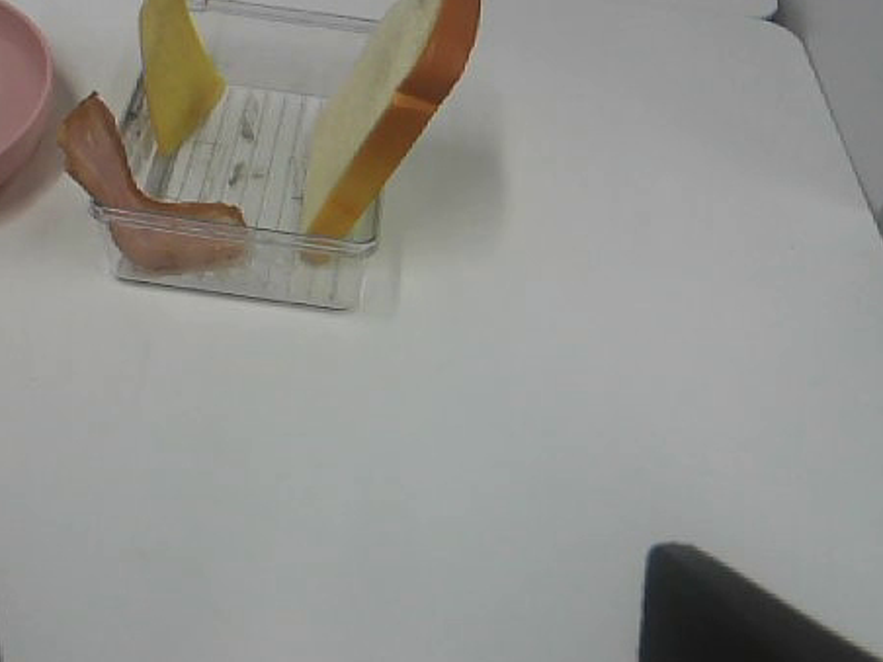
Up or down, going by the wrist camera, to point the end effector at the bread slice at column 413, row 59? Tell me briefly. Looks like up.
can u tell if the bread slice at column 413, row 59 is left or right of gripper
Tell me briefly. The answer is right.
